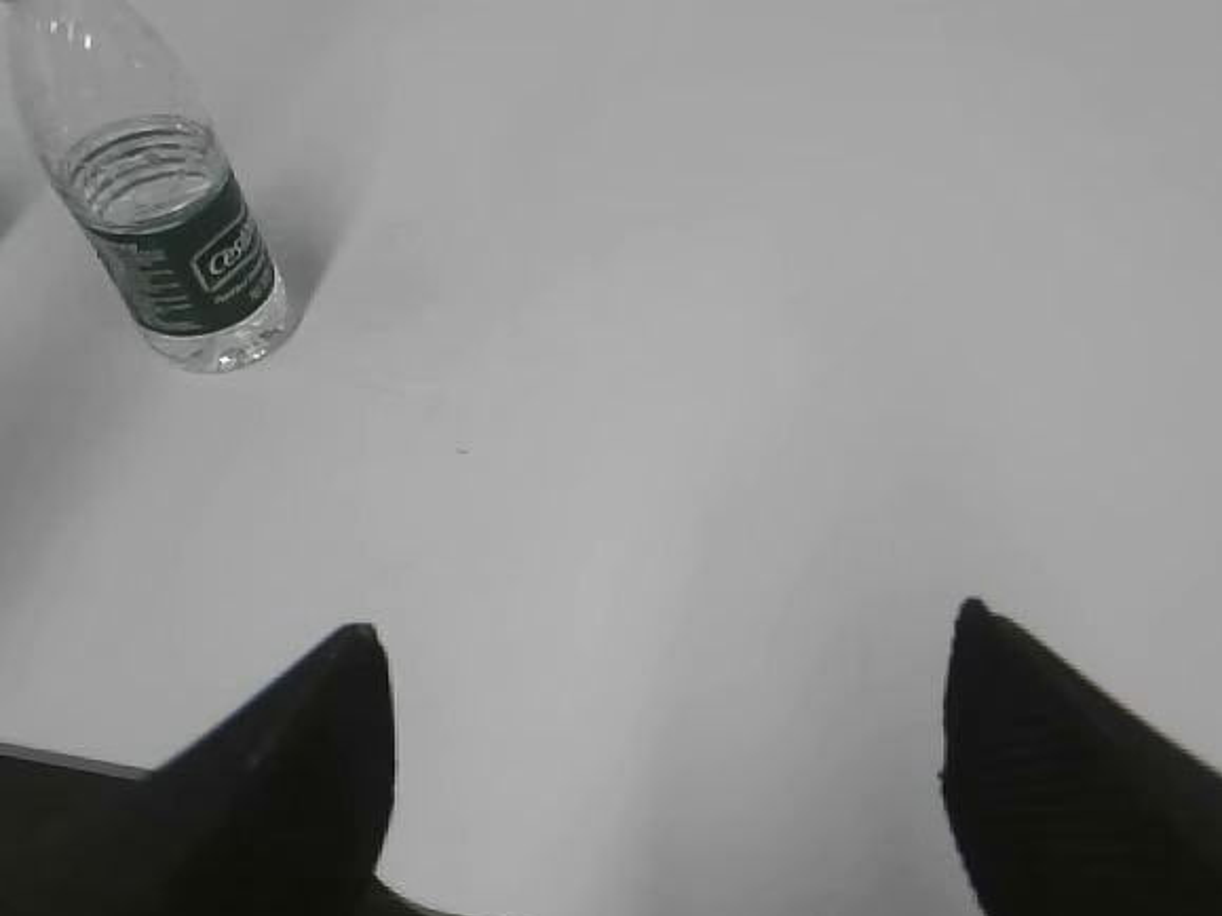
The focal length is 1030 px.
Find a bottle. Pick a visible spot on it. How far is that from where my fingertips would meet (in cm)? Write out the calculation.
Where the fingertips would meet: at (670, 685), depth ≈ 12.1 cm
Bottle: at (169, 203), depth ≈ 36.5 cm
Ahead = object depth − fingertip depth = 36.5 − 12.1 = 24.4 cm
Right of the fingertips ≈ -17.7 cm
Down from the fingertips ≈ -11.8 cm
Distance = √(ahead² + right² + down²) = √(24.4² + (-17.7)² + (-11.8)²) = 32.4 cm
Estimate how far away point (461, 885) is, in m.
0.313
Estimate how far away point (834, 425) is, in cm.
41.1
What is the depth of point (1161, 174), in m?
0.497
